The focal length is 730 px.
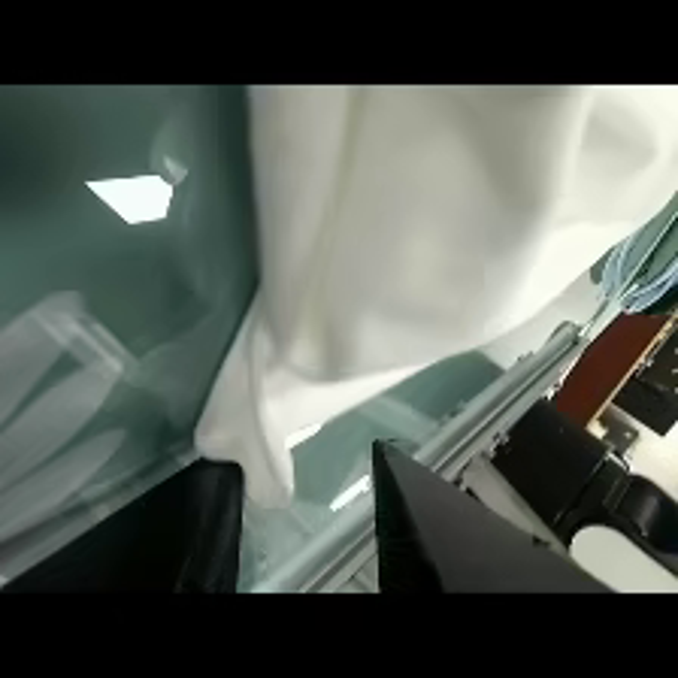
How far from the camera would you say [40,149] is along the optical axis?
8.4 cm

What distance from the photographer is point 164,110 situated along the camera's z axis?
94 millimetres

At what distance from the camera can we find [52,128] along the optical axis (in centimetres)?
8.3

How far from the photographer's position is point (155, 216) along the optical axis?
105 mm

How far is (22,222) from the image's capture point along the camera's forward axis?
0.290 ft

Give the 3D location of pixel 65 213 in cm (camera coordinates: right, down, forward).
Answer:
(-3.2, -1.7, 9.2)

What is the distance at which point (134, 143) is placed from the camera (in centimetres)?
9.4

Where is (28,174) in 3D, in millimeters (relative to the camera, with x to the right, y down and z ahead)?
(-33, -21, 85)

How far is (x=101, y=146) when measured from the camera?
9.0 cm

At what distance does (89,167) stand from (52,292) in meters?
0.019

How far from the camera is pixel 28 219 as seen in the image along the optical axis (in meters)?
0.089

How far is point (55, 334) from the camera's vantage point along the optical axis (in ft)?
0.345

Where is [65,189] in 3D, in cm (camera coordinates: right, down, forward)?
(-3.1, -2.0, 9.0)
